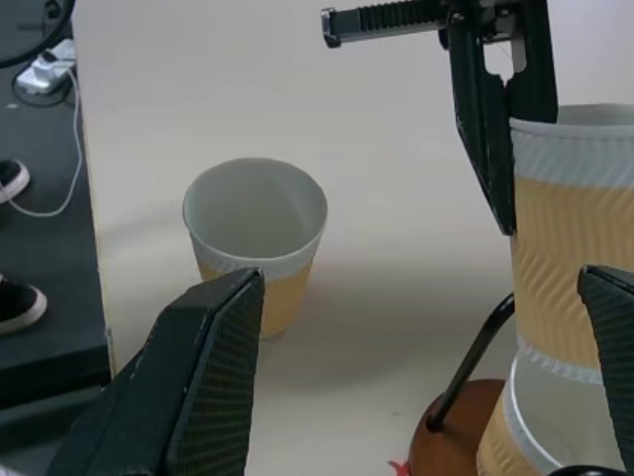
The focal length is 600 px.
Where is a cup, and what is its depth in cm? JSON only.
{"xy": [254, 212], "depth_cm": 33.5}
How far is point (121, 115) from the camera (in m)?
0.46
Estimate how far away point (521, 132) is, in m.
0.19
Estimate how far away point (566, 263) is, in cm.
19.3
